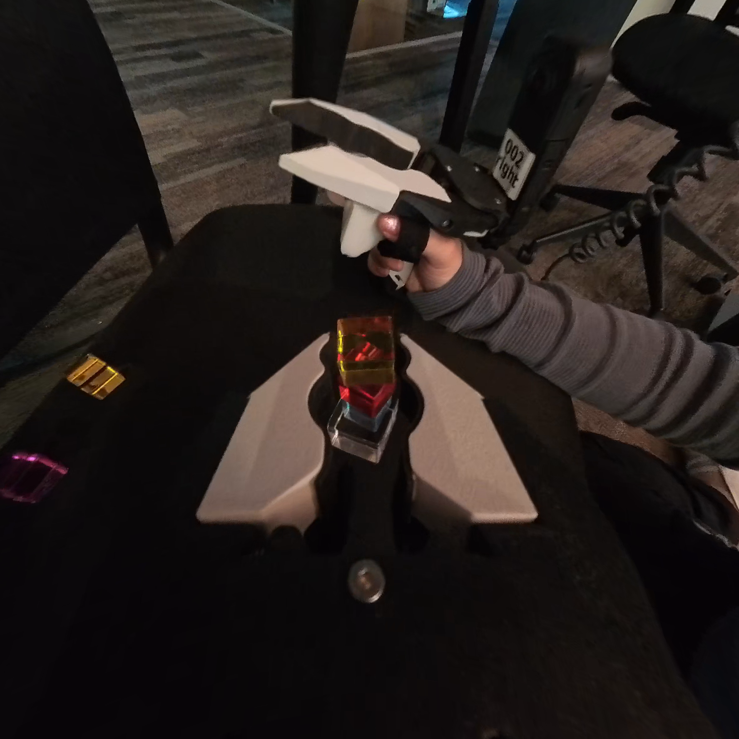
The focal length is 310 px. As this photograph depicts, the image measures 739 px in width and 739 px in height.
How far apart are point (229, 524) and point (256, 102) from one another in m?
2.248

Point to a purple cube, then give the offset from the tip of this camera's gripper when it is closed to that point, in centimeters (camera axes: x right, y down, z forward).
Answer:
[30, 475], offset (-22.6, 8.6, 5.4)

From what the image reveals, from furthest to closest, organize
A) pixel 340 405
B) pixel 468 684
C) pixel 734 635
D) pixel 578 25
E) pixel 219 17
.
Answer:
pixel 219 17 → pixel 578 25 → pixel 734 635 → pixel 340 405 → pixel 468 684

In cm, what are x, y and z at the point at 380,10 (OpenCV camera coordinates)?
(7.4, -250.7, 216.4)

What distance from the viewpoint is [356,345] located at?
137mm

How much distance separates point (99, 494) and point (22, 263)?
202 millimetres

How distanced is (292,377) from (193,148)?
175.7 cm

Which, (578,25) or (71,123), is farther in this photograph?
(578,25)

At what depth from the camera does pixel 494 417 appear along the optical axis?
0.088 m

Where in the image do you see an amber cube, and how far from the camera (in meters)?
(95,376), 0.252 meters

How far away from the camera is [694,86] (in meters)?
0.631

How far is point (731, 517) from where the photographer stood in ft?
1.912

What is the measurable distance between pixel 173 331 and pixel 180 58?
8.955ft

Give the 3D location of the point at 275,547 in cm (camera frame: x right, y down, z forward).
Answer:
(-1.8, 3.3, 5.8)

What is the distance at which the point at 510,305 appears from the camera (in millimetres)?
263

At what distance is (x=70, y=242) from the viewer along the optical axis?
0.932 feet

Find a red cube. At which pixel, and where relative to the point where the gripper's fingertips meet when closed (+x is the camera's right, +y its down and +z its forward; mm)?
[370,393], offset (0, 27, -1)

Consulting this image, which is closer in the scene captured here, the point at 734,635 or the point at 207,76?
the point at 734,635

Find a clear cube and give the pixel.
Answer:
[360, 435]

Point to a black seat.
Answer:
[239,280]

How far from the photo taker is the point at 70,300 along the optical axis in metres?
0.873

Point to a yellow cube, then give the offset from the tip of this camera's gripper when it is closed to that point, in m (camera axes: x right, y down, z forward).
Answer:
(366, 354), offset (-0.002, 0.009, -0.017)

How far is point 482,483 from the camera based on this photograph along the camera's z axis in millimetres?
70
